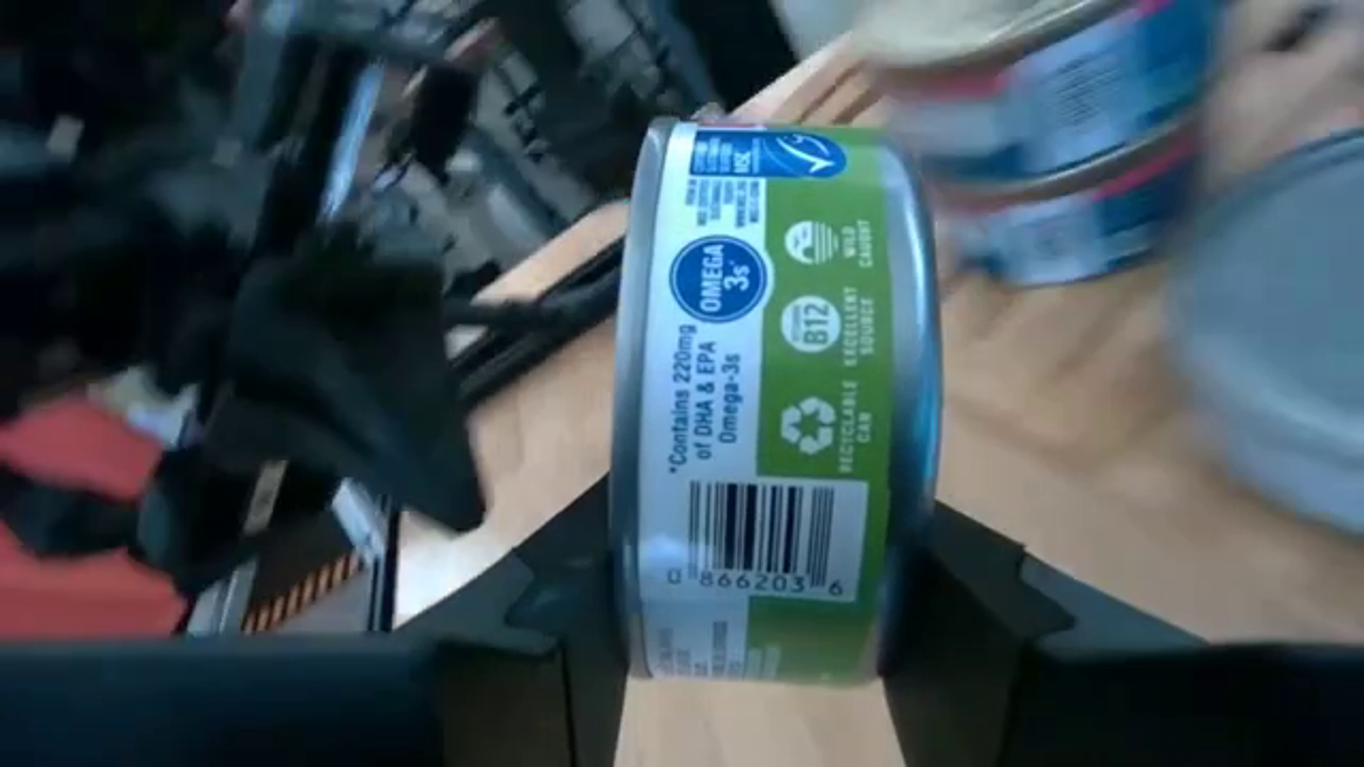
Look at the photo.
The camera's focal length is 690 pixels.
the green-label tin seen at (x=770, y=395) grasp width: 4 cm.
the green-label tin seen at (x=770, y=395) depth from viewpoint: 8 cm.
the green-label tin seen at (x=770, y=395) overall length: 7 cm.
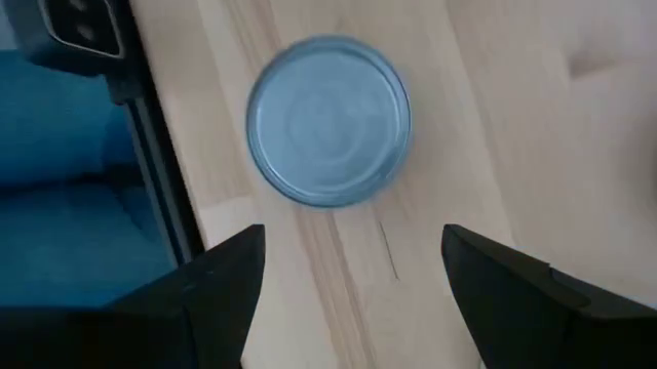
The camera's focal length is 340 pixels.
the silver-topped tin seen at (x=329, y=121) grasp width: 9 cm.
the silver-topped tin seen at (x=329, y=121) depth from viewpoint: 18 cm.
